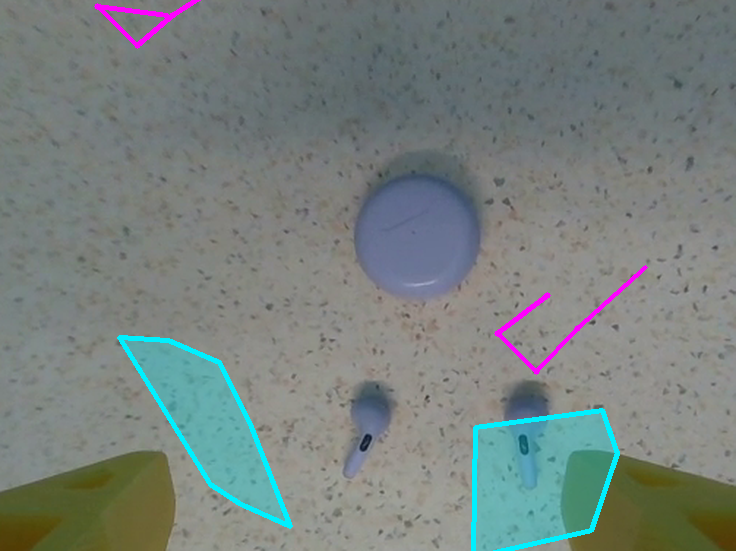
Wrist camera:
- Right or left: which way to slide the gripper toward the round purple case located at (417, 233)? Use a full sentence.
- Relative to the gripper, the round purple case located at (417, 233) is on the right.
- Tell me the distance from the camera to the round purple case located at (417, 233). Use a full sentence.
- From the viewpoint of this photo, the round purple case located at (417, 233) is 8.6 in away.
